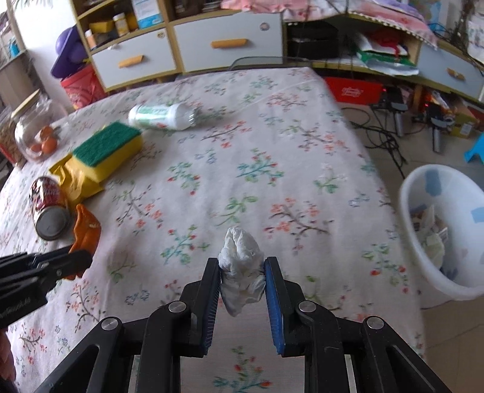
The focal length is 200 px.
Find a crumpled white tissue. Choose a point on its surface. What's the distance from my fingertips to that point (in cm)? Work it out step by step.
Where the fingertips would meet: pixel (243, 259), depth ~ 12.9 cm
Crumpled white tissue: pixel (240, 269), depth ~ 10.8 cm
Ahead = object depth - fingertip depth = 10.8 - 12.9 = -2.1 cm
Right of the fingertips ~ -0.1 cm
Down from the fingertips ~ 0.0 cm
Total distance = sqrt(ahead**2 + right**2 + down**2) = sqrt((-2.1)**2 + (-0.1)**2 + 0.0**2) = 2.1 cm
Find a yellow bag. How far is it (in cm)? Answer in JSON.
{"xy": [76, 178], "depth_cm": 20.8}
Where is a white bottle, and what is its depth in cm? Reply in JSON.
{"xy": [163, 113], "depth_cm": 24.6}
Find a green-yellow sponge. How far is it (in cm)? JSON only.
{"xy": [107, 151], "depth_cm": 20.6}
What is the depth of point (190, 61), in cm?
61.2
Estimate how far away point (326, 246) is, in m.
0.16
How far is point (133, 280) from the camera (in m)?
0.16
